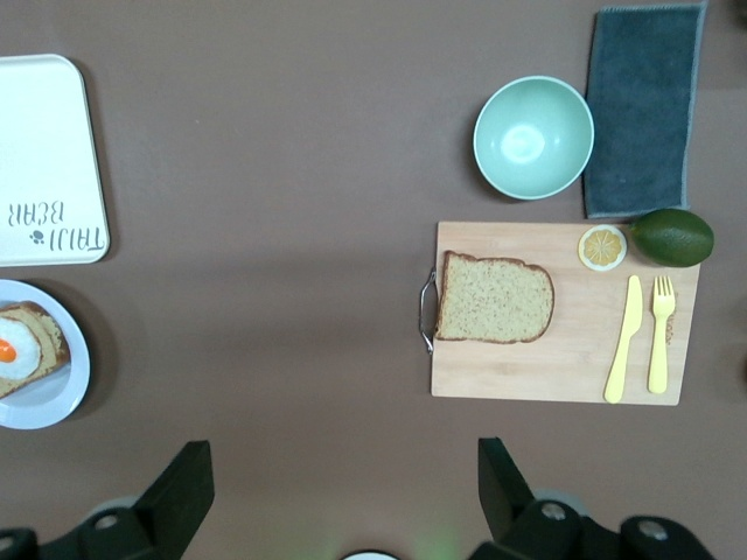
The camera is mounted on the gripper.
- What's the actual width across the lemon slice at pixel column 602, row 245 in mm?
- 59 millimeters
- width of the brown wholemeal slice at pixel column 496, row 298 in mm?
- 143 millimeters
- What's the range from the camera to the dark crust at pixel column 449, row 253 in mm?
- 573 millimeters
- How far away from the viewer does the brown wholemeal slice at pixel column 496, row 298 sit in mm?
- 585 millimeters
